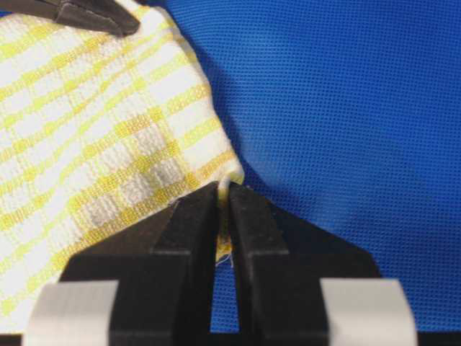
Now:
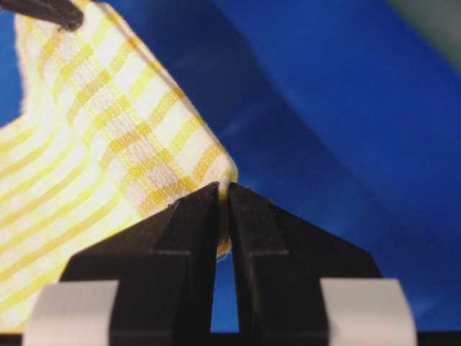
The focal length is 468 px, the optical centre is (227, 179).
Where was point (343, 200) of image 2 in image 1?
[337, 173]
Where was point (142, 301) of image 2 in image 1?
on the gripper
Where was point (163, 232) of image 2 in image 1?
on the gripper
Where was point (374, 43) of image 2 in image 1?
out of view
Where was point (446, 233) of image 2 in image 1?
out of view
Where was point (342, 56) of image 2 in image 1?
out of view
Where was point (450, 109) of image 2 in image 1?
out of view
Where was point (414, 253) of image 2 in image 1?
[435, 244]
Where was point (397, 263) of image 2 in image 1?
[412, 259]
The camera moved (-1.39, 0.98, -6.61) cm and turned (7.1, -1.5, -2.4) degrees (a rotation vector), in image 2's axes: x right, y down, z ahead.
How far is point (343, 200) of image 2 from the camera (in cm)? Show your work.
Match in image 1: (337, 173)
Lens distortion: small
Corrected for the turn = (337, 173) rotated by (-7.1, 1.5, 2.4) degrees = (350, 236)
Shift in y = 236 - 200 = 36 px
Pixels from centre = 236 - 179 = 57 px
Depth = (focal length * move down - pixels from centre * move ahead) / shift = (468 * 0.98 - 57 * (-6.61)) / 36 = (458.64 - (-376.77)) / 36 = 835.41 / 36 = 23.2 cm
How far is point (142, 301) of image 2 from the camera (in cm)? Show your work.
Match in image 1: it moves with the camera, so can't triangulate
Depth by eye: about 7.2 cm
